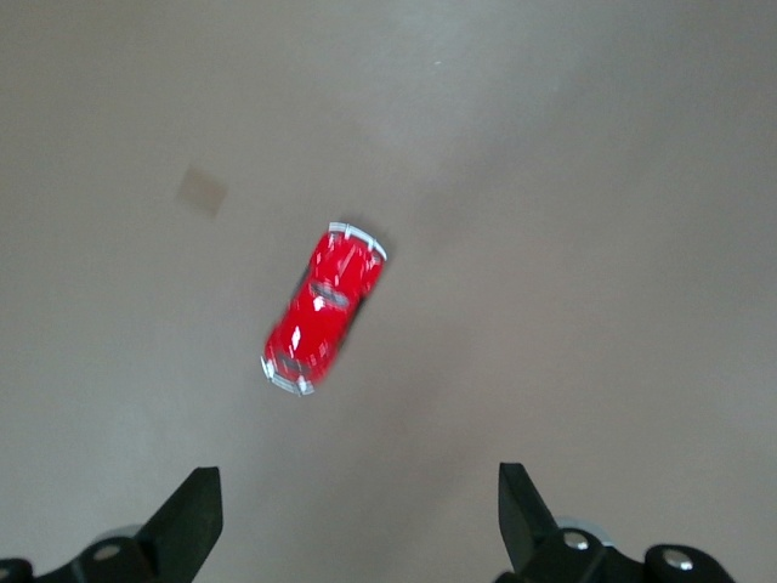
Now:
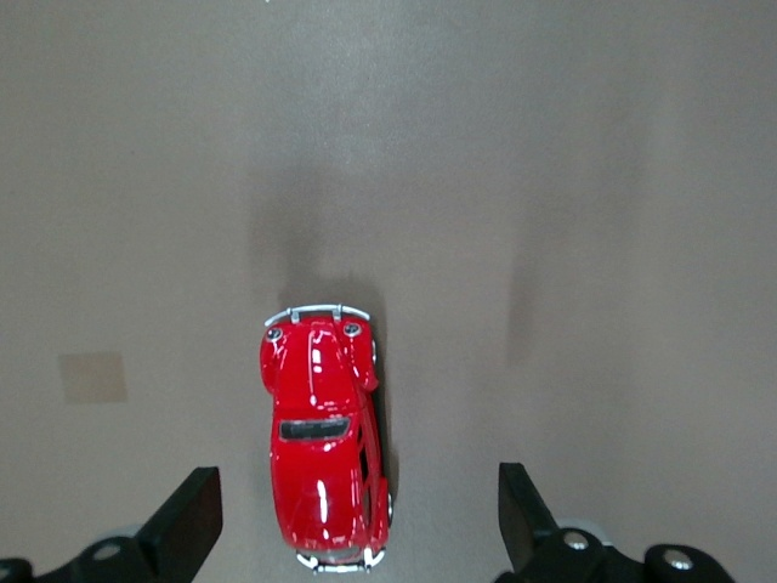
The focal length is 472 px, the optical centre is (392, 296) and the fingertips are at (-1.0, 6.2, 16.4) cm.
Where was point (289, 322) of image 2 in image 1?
[343, 234]
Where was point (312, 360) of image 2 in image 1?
[346, 263]
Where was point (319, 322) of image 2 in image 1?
[359, 245]
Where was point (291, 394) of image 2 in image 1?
[326, 273]
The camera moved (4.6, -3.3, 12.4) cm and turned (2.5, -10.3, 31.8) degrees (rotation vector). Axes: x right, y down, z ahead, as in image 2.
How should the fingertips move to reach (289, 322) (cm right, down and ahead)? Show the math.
Match in image 1: (343, 234)
Lens distortion: small
Without the rotation = (343, 234) rotated by (-2.5, 10.3, -31.8) degrees = (404, 266)
Shift in x = 404 − 289 = 115 px
Pixels from centre = 404 − 392 = 12 px
Depth = (focal length × move right − pixels from centre × move ahead) ÷ shift = (472 × 4.6 − 12 × 12.4) ÷ 115 = (2171.2 − 148.8) ÷ 115 = 2022.4 ÷ 115 = 17.6 cm
Right of the camera = (x − centre x) × depth ÷ focal length = (289 − 392) × 17.6 ÷ 472 = -3.8 cm
Down from the camera = (y − centre y) × depth ÷ focal length = (322 − 296) × 17.6 ÷ 472 = 1.0 cm
Offset = (right, down, depth) − fingertips = (-3.8, 1.0, 17.6) − (-1.0, 6.2, 16.4) = (-2.8, -5.2, 1.2) cm
Between the fingers? no
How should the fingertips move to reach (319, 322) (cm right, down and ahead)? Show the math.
Match in image 1: (359, 245)
Lens distortion: small
Without the rotation = (359, 245) rotated by (-2.5, 10.3, -31.8) degrees = (423, 267)
Shift in x = 423 − 319 = 104 px
Pixels from centre = 423 − 392 = 31 px
Depth = (focal length × move right − pixels from centre × move ahead) ÷ shift = (472 × 4.6 − 31 × 12.4) ÷ 104 = (2171.2 − 384.4) ÷ 104 = 1786.8 ÷ 104 = 17.2 cm
Right of the camera = (x − centre x) × depth ÷ focal length = (319 − 392) × 17.2 ÷ 472 = -2.7 cm
Down from the camera = (y − centre y) × depth ÷ focal length = (322 − 296) × 17.2 ÷ 472 = 0.9 cm
Offset = (right, down, depth) − fingertips = (-2.7, 0.9, 17.2) − (-1.0, 6.2, 16.4) = (-1.7, -5.3, 0.8) cm
Between the fingers? no
